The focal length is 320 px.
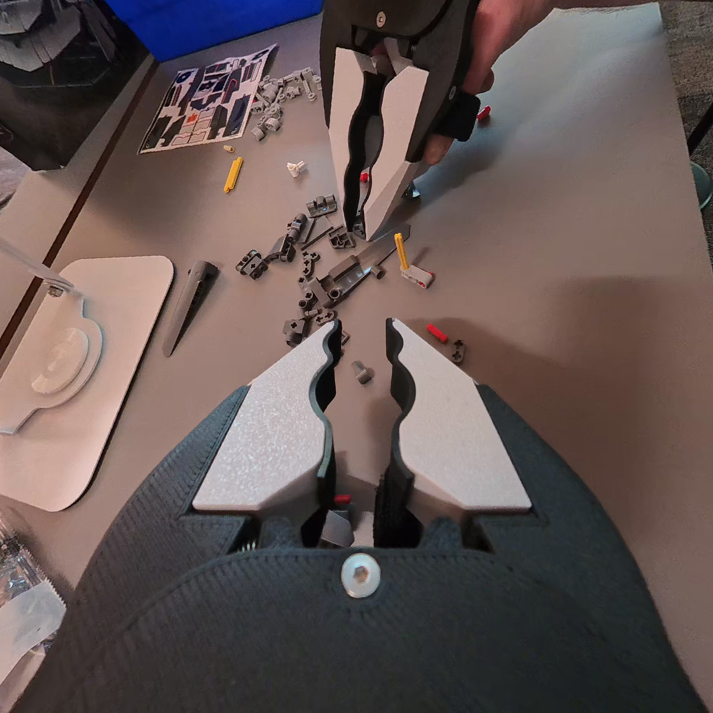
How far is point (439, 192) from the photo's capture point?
0.785ft

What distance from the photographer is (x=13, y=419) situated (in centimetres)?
28.8

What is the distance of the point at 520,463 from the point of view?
0.230 feet

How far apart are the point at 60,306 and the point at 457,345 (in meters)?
0.384

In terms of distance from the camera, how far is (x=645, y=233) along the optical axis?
0.600ft

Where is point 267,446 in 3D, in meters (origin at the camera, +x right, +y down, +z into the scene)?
(-0.021, 0.021, 0.076)

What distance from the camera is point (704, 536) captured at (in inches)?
5.22

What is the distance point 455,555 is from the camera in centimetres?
5.1

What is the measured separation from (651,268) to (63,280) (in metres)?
0.460

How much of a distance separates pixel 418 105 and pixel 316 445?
0.187 meters

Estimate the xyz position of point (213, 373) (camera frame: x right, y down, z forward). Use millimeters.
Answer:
(-108, 13, 246)

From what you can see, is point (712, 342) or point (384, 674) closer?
point (384, 674)

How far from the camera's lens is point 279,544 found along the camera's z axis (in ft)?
0.186

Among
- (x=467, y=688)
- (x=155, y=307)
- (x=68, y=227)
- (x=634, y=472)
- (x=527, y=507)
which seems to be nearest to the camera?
(x=467, y=688)

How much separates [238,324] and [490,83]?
243 mm

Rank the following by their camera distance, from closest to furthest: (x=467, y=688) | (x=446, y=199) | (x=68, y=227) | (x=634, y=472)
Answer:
(x=467, y=688) → (x=634, y=472) → (x=446, y=199) → (x=68, y=227)

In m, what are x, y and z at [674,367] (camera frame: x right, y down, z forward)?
(0.162, 0.005, 0.156)

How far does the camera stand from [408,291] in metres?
0.218

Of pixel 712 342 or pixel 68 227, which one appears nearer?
pixel 712 342

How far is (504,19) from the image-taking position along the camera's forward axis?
15.6 cm

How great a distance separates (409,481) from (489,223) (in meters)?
0.207

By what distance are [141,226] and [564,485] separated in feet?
1.387

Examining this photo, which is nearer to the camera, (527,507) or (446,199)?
(527,507)
